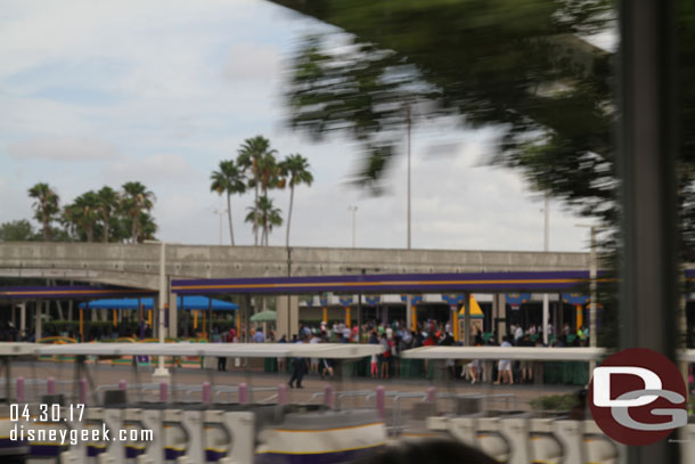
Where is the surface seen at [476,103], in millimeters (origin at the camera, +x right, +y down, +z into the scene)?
(540, -537, 3861)

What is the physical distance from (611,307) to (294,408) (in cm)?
751

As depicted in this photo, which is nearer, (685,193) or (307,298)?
(685,193)

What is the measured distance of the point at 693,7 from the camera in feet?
11.6

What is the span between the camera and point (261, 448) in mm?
10836

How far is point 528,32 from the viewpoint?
10.9ft

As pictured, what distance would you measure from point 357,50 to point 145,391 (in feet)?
29.9

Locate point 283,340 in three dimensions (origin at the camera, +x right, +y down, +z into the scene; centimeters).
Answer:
(-232, 389, 3328)

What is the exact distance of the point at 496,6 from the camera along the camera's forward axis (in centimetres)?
311

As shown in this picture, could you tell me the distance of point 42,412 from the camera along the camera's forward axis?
11992mm

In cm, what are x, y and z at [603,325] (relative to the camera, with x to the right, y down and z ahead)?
(110, 40, 398)

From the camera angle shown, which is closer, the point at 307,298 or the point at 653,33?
the point at 653,33

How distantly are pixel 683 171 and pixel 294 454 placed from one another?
23.5 ft

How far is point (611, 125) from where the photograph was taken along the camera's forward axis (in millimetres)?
4129

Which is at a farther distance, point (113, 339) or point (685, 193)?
point (113, 339)

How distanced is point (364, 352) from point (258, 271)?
132 ft

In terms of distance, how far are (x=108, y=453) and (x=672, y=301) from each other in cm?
1035

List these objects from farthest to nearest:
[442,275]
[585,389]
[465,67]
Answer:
[442,275] > [585,389] > [465,67]

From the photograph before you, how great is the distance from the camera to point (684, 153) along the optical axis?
419 centimetres

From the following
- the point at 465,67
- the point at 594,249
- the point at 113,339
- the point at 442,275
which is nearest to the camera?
the point at 465,67

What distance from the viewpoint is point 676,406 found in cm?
254

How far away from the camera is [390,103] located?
146 inches

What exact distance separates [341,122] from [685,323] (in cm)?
158
